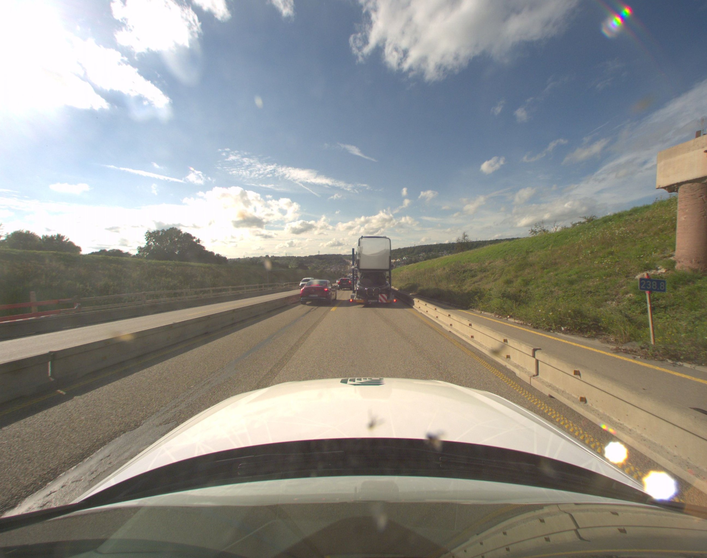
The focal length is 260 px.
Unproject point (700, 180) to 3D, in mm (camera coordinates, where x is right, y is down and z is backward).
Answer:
(10638, -2987, -8240)

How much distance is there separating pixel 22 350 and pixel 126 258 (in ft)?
230

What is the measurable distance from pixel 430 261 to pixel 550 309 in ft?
209

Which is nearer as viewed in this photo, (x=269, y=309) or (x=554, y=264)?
(x=269, y=309)

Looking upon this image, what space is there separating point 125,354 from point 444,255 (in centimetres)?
6222

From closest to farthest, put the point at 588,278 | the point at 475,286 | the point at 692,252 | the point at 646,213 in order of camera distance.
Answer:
1. the point at 692,252
2. the point at 588,278
3. the point at 646,213
4. the point at 475,286

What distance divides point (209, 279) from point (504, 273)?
262 feet

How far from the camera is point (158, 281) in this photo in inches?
2283

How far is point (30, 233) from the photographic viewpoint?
176 feet

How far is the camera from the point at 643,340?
482cm

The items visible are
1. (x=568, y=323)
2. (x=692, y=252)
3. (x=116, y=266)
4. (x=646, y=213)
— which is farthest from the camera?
(x=116, y=266)

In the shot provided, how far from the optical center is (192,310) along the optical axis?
567 inches

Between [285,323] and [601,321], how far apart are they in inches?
354

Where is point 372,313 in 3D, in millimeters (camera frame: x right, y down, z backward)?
(613, 1536, -11431)

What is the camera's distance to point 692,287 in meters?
7.95

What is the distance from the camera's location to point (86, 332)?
8.51 m

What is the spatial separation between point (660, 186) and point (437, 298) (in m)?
10.6

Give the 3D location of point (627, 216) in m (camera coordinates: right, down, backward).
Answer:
(15.58, -3.49, -15.33)

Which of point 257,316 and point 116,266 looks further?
point 116,266

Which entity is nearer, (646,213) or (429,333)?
(429,333)

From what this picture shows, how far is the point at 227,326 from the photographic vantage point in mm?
8500

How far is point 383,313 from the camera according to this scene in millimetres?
11365

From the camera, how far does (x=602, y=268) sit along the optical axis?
11.6m
